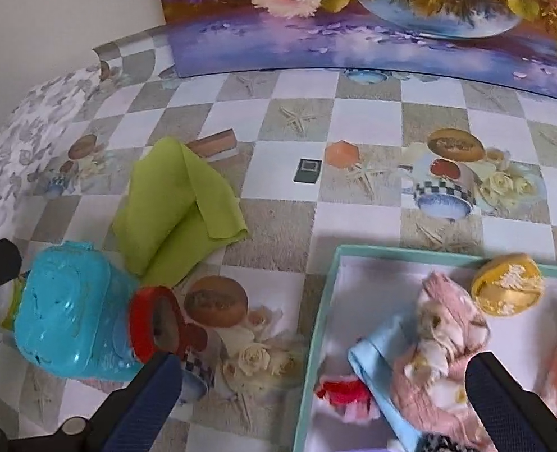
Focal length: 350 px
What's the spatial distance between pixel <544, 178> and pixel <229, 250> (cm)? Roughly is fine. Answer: Best guess: 28 cm.
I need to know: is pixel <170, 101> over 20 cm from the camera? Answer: yes
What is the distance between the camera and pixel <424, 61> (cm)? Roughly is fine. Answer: Estimated at 31 cm.
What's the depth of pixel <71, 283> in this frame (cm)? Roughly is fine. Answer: 18 cm, roughly.
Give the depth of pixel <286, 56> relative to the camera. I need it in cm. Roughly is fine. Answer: Approximately 36 cm.
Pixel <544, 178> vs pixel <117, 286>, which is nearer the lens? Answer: Pixel <117, 286> is closer to the camera.
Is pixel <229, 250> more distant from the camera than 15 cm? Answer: yes
